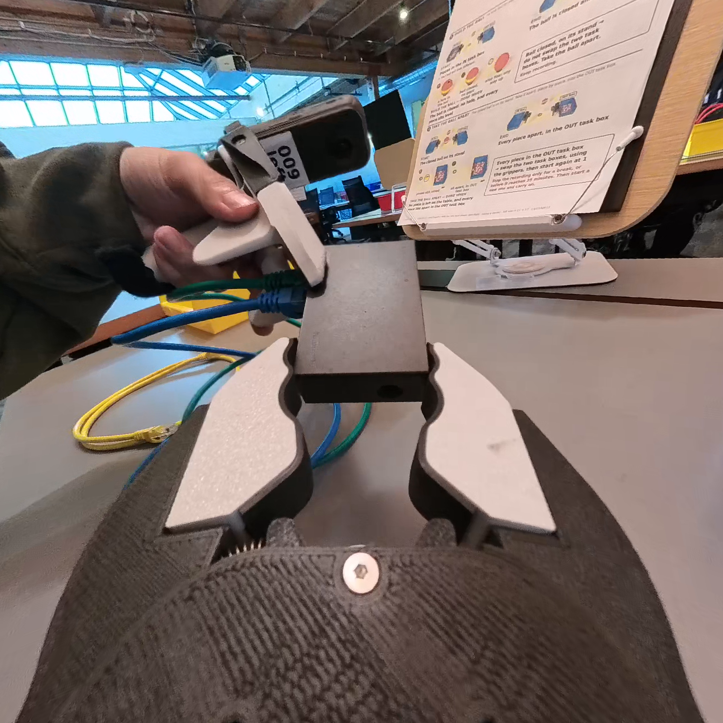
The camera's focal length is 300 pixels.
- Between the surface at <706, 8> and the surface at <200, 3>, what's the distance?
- about 613.9 cm
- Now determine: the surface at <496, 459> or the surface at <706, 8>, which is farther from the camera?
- the surface at <706, 8>
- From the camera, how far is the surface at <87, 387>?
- about 46.3 cm
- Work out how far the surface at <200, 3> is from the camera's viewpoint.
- about 392.1 cm
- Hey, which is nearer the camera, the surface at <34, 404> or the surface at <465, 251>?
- the surface at <34, 404>
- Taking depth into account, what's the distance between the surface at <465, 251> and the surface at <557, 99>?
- about 213.0 cm
